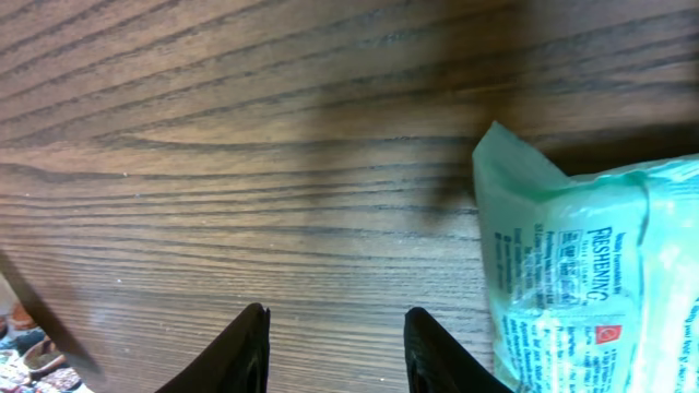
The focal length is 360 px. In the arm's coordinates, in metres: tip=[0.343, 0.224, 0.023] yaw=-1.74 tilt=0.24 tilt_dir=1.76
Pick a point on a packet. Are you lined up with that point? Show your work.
Packet: at (591, 235)
Spot straight below the gripper: (365, 256)
Offset right in the image ~ 0.053 m
Offset up in the image ~ 0.031 m
Image right, in the arm's axes = (cos(yaw), sin(yaw)) = (cos(-1.74), sin(-1.74)) = (-0.168, -0.986)
Image up, in the arm's axes = (-sin(yaw), cos(yaw)) = (0.986, -0.168)
Move = offset right * image right + offset up * image up = 0.053 * (-0.168, -0.986) + 0.031 * (0.986, -0.168) = (0.022, -0.057) m
Target = tip + move = (0.343, 0.224) + (0.022, -0.057) = (0.365, 0.167) m
Distance to move = sqrt(0.022**2 + (-0.057)**2) = 0.061 m
Lined up (within 0.02 m)? 0.061 >= 0.02, so no
